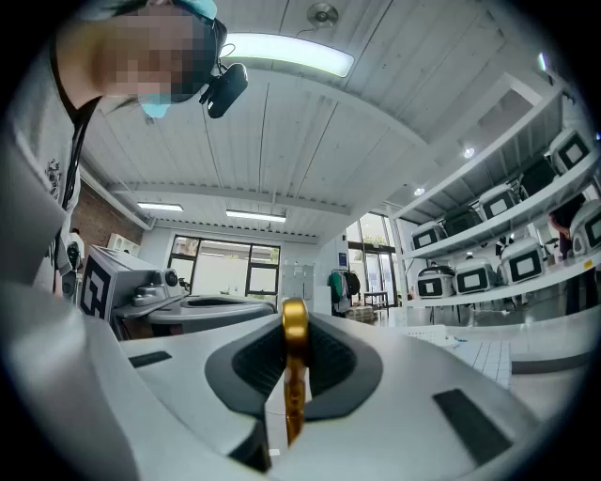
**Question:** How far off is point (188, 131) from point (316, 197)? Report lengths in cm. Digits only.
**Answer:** 221.2

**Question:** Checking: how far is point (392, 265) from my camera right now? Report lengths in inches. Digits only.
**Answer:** 182.2

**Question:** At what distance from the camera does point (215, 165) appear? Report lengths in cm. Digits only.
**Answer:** 176.4

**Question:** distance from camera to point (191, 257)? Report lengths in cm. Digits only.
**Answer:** 342.4

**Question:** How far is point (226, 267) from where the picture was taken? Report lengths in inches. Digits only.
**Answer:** 143.1

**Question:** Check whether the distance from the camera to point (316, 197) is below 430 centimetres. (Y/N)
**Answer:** Y

